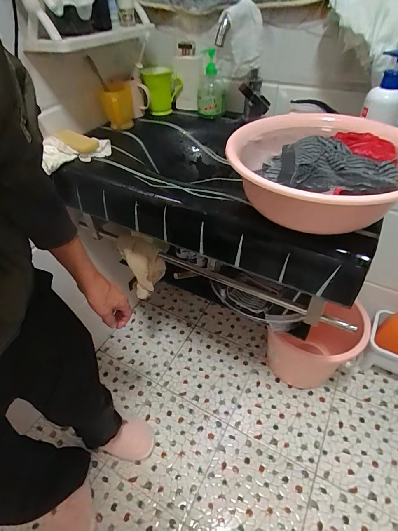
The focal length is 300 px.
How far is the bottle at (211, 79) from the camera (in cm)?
82.3
